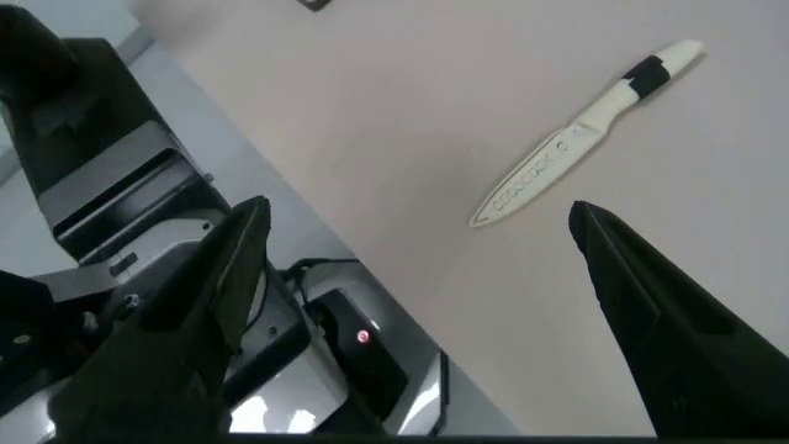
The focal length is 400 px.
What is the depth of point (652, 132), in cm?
29.3
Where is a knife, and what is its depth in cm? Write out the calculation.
Position in the image: (580, 133)
Endpoints: (473, 227), (688, 41)
Span in the image = sqrt((688 - 473)**2 + (227 - 41)**2) = 284 px
True span ~ 21.6 cm
Distance = focal length * true span / span in the image = 400 * 21.6 / 284 = 30.4 cm
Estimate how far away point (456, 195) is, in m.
0.319
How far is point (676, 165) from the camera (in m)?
0.282
